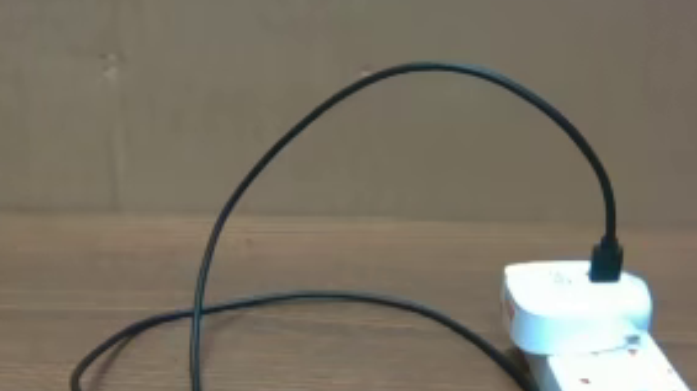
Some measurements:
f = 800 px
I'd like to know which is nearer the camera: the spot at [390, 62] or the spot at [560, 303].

the spot at [560, 303]

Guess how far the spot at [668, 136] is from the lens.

0.62 m

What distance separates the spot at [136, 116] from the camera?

0.61 m

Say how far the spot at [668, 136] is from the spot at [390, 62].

0.21 m

